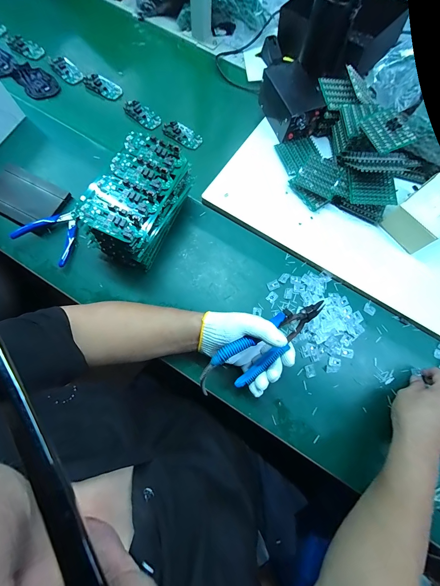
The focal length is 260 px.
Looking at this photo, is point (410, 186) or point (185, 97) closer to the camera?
point (410, 186)

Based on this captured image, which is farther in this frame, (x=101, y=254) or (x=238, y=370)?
(x=101, y=254)

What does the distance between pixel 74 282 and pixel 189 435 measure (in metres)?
0.33

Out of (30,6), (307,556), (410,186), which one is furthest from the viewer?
(30,6)

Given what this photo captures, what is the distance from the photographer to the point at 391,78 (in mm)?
496

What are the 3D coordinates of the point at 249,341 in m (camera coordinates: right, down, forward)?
(0.042, 0.069, 0.372)

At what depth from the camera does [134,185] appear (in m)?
0.41

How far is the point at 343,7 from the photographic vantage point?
1.591 feet

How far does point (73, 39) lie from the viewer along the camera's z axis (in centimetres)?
68.7

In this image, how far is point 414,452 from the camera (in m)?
0.34

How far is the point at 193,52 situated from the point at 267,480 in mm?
1056

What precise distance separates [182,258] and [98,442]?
1.074ft

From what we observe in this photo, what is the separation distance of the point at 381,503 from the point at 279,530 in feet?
0.86

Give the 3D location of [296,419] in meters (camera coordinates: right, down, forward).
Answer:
(0.128, 0.210, 0.436)

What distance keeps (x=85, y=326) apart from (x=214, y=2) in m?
0.82

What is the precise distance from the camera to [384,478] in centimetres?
35.7

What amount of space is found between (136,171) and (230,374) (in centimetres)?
36.6

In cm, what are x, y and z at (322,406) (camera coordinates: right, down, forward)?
(17.4, 19.2, 44.3)

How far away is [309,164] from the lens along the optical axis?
541mm

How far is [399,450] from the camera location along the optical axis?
357 mm

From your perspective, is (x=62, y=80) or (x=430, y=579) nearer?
(x=430, y=579)

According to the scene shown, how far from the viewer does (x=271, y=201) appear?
1.760ft

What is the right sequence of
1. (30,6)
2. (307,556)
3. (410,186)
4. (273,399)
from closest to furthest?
(273,399) → (307,556) → (410,186) → (30,6)
